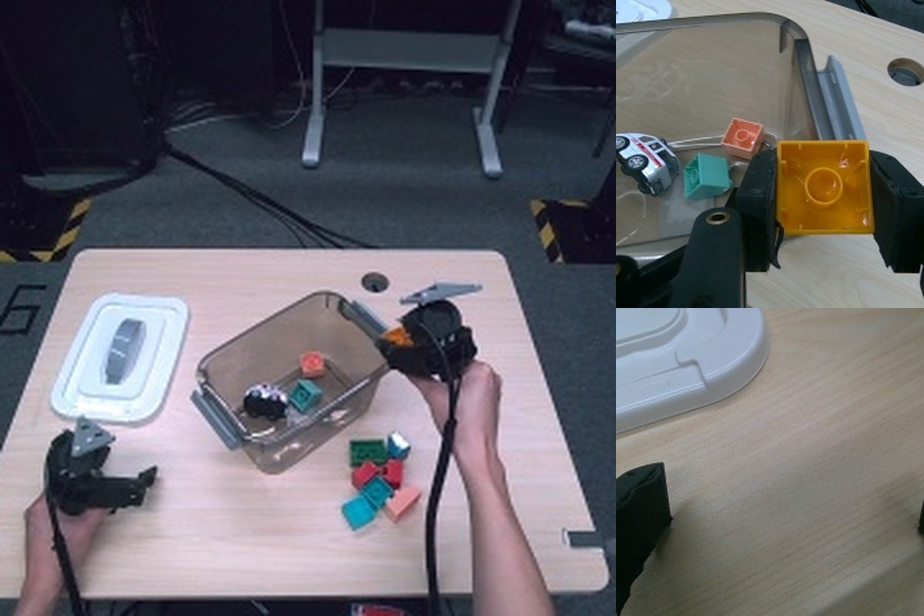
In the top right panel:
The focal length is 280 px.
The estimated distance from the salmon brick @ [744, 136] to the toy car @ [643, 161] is 9.3 cm.
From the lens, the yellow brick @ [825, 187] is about 9.5 cm away.
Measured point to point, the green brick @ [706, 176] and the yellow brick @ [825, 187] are 17.5 cm apart.
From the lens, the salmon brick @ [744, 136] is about 28.2 cm away.
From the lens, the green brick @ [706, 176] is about 25.4 cm away.
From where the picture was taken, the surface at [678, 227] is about 26.2 cm away.
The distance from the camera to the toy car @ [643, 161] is 24.8 cm.
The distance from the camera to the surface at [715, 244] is 6.2 cm.
